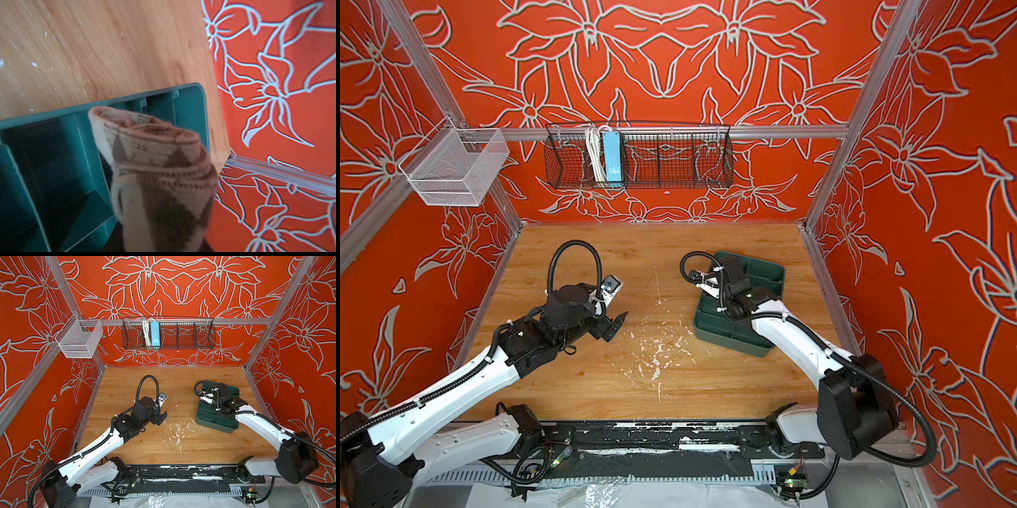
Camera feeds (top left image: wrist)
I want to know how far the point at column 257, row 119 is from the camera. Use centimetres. 47.5 centimetres
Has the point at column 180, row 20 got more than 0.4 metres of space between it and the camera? no
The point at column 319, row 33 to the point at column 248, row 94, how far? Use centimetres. 17.5 centimetres
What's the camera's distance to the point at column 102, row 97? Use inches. 7.9 inches
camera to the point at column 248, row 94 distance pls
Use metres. 0.446 metres
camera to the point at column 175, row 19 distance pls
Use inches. 11.6 inches
